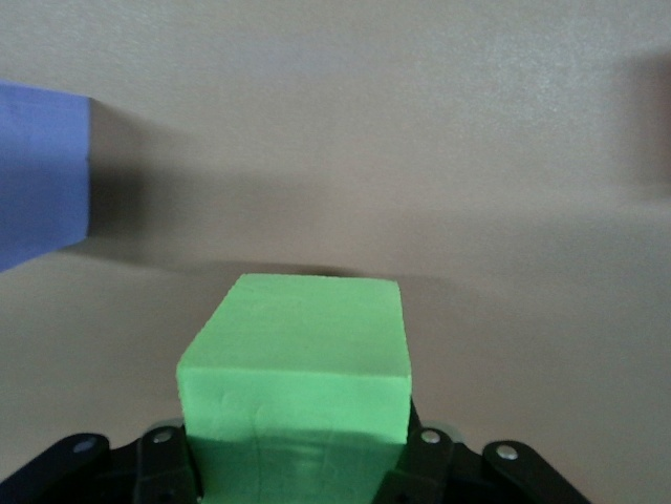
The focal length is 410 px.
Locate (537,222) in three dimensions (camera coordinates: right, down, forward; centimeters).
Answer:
(9.0, -1.6, 18.3)

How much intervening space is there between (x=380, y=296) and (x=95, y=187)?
134 mm

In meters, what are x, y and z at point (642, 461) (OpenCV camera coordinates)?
(0.166, 0.112, 0.221)

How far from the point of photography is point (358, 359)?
10.6 centimetres

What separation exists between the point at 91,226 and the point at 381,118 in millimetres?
138

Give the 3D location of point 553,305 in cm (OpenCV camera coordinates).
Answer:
(10.3, 2.3, 19.5)

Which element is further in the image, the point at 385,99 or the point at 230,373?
the point at 385,99

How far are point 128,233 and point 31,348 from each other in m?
0.083

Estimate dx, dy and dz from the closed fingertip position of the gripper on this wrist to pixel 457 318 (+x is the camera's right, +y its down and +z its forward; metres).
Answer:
(0.068, -0.032, 0.032)

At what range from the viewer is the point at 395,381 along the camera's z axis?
10.1 cm

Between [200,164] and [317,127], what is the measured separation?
0.053 metres

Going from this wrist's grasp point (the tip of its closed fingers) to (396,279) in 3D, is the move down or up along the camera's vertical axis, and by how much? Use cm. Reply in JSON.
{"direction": "up", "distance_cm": 5.1}

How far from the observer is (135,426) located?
0.216 metres

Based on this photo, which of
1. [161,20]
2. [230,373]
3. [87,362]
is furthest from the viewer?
[87,362]

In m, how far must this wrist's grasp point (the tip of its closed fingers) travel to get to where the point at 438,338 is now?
0.073

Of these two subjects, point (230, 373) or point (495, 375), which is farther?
point (495, 375)

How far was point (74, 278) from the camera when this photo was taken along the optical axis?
0.626 ft

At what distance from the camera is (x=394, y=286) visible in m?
0.153

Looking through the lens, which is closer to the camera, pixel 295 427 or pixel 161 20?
pixel 295 427

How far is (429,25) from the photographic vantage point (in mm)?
160

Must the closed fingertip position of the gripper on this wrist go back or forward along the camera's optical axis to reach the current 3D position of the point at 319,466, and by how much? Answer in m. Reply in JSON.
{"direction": "back", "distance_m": 0.056}

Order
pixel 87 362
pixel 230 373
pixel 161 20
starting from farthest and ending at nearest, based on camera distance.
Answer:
pixel 87 362 → pixel 161 20 → pixel 230 373

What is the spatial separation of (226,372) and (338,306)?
1.78 inches

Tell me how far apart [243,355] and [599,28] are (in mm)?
182

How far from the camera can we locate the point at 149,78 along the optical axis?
166mm

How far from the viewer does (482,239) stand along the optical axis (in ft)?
0.609

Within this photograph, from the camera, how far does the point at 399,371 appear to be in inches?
4.03
